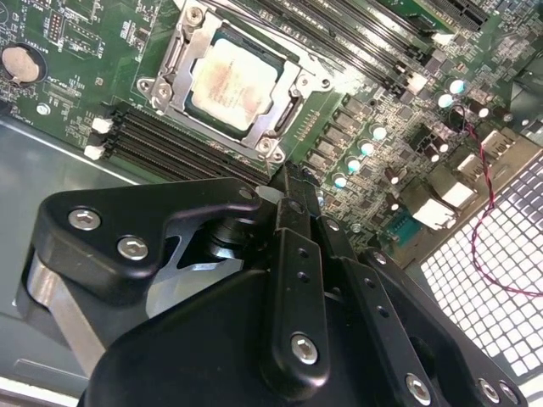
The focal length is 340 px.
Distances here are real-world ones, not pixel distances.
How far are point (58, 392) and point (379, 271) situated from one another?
0.118 m

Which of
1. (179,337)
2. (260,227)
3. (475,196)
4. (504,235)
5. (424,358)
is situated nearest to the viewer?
(179,337)

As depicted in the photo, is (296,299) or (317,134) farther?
(317,134)

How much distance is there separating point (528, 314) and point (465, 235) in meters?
0.061

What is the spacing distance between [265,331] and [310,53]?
0.168 m

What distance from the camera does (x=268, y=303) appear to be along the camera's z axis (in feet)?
0.242

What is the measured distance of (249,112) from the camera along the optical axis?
8.02 inches

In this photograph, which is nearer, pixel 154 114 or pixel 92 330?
pixel 92 330

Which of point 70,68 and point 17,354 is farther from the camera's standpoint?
point 70,68

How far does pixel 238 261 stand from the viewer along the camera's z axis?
112 mm

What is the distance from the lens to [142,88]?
20.4 cm

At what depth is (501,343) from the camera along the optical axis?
161mm

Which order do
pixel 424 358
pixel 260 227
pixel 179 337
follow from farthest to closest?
1. pixel 260 227
2. pixel 424 358
3. pixel 179 337

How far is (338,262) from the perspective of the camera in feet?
0.331

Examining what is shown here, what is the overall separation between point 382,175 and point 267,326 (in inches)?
7.44

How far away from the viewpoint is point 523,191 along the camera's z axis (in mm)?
184

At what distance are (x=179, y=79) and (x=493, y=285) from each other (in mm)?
207

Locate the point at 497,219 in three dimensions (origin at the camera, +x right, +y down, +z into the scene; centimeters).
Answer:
(13.0, 1.0, 19.1)

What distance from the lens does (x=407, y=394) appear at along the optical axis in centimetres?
6.2

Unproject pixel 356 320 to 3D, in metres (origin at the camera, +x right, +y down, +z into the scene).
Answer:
(0.021, 0.029, 0.081)

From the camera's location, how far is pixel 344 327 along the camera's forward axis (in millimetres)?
82

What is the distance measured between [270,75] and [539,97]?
0.152 m

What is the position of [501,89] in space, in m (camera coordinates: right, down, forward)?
(0.140, -0.068, 0.200)
